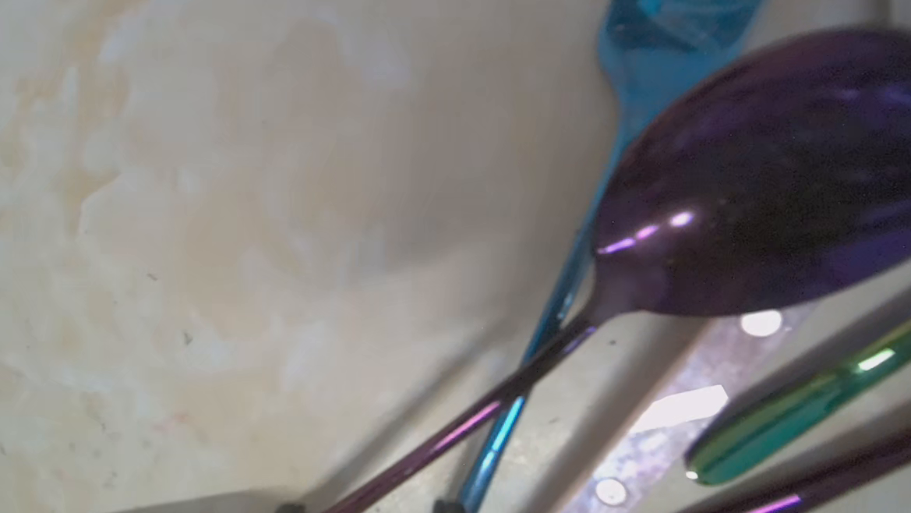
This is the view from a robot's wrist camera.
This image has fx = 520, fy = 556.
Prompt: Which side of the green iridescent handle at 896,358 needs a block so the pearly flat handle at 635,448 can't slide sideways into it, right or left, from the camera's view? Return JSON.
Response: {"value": "left"}

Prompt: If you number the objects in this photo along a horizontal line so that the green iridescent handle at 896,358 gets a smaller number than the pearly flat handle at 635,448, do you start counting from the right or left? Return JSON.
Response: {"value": "right"}

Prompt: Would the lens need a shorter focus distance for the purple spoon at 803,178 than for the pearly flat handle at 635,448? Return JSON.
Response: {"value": "yes"}

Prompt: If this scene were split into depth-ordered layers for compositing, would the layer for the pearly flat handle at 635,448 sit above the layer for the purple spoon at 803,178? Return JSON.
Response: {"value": "no"}

